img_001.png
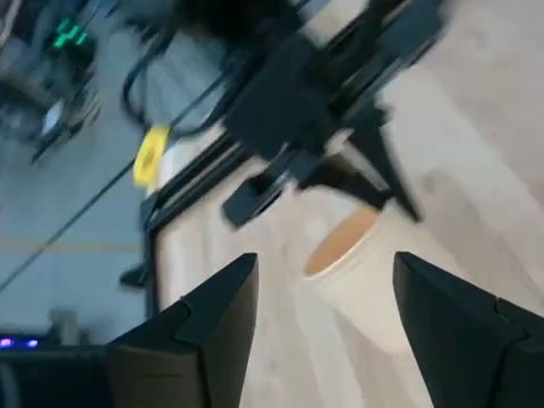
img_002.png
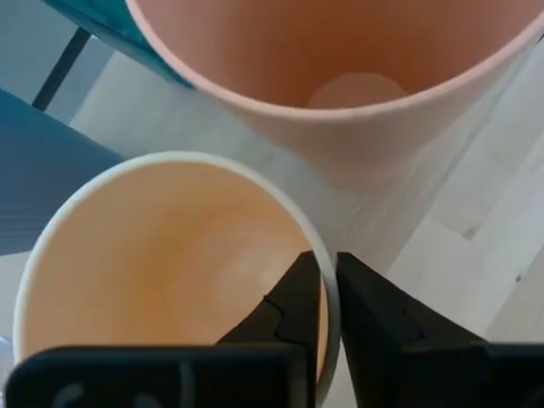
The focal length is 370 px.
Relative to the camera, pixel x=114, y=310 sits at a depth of 0.14 m.
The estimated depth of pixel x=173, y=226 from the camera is 0.14 m.
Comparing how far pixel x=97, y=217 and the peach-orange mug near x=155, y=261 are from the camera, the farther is the peach-orange mug near x=155, y=261.
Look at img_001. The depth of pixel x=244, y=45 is 0.22 m.
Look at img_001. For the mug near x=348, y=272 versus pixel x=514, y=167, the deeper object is pixel x=514, y=167.
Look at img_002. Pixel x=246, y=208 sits 0.14 m from the camera.
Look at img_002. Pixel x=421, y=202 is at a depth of 0.30 m.
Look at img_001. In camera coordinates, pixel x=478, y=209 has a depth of 0.35 m.
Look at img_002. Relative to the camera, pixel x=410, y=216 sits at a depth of 0.30 m.
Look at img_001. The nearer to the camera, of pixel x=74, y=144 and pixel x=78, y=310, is pixel x=78, y=310.
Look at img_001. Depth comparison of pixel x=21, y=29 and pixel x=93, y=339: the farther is pixel x=21, y=29.
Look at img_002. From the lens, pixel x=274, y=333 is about 0.06 m away.
